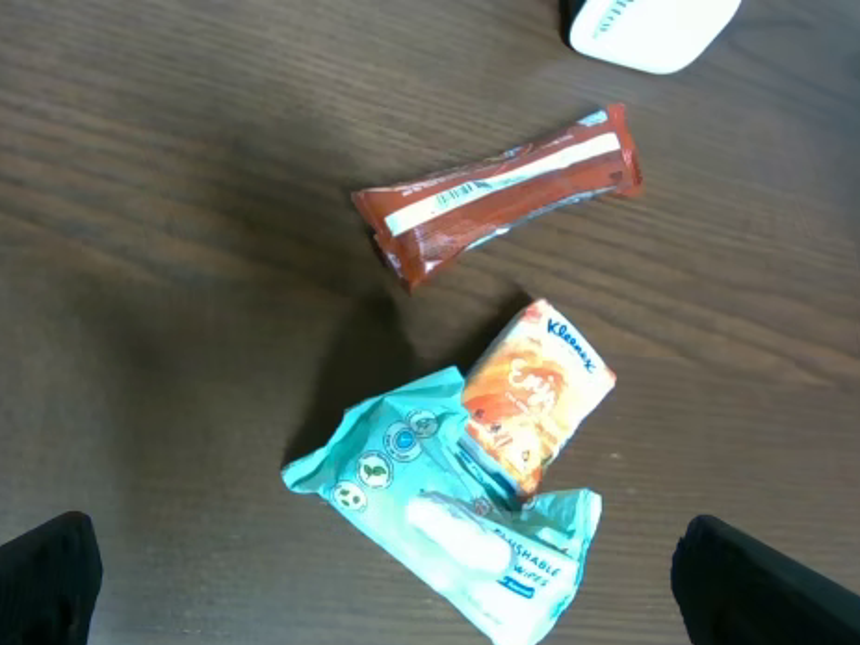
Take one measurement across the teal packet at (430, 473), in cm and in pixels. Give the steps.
Physical size: about 10.5 cm
Edges: (350, 411), (577, 588)
Apparent size = sqrt((577 - 350)^2 + (588 - 411)^2) = 288 px
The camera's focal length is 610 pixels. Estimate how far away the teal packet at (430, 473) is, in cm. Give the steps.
Depth = focal length * physical size / apparent size = 610 * 10.5 / 288 = 22.2 cm
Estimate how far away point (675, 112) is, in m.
0.371
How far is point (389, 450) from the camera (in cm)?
21.1
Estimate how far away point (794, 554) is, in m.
0.308
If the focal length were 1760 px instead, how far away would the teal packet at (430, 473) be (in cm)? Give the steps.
Depth = focal length * physical size / apparent size = 1760 * 10.5 / 288 = 64.2 cm
